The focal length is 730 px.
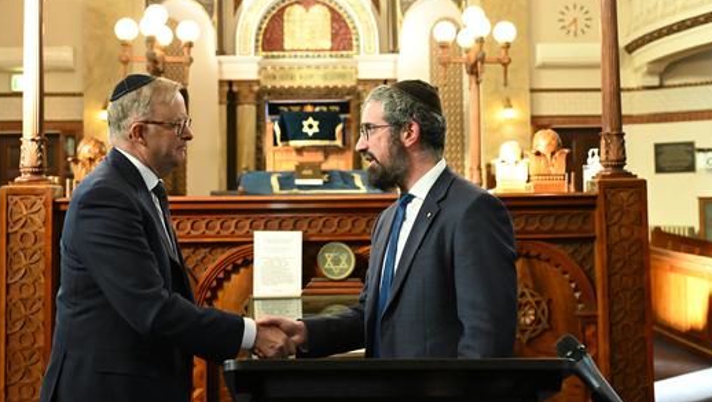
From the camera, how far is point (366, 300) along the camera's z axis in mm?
2169

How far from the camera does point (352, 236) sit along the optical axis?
13.5ft

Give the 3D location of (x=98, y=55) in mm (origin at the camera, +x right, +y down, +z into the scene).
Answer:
(-4380, -2465, 12156)

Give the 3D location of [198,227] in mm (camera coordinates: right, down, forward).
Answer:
(-892, 152, 4084)

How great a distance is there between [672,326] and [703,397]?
97.9 inches

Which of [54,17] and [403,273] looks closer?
[403,273]

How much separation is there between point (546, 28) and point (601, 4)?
889cm

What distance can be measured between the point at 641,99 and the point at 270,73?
22.0ft

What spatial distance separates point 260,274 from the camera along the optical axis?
400 cm

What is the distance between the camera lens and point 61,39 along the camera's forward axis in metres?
12.4

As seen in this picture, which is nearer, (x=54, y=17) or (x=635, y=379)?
(x=635, y=379)

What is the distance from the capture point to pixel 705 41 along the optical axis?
35.3ft

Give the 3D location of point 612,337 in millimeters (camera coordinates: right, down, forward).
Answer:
(1434, 766, 4150)

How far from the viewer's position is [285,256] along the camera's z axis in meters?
4.01

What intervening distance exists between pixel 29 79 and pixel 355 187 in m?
4.19

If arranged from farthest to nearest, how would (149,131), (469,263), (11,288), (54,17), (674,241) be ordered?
1. (54,17)
2. (674,241)
3. (11,288)
4. (149,131)
5. (469,263)

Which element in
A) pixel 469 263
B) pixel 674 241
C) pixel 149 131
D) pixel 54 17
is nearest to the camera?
pixel 469 263

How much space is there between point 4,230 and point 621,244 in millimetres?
3434

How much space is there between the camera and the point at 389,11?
1405 cm

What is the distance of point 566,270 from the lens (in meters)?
4.20

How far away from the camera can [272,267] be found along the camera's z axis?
4015 millimetres

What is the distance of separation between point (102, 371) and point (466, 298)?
3.43 ft

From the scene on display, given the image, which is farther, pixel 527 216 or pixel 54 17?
pixel 54 17
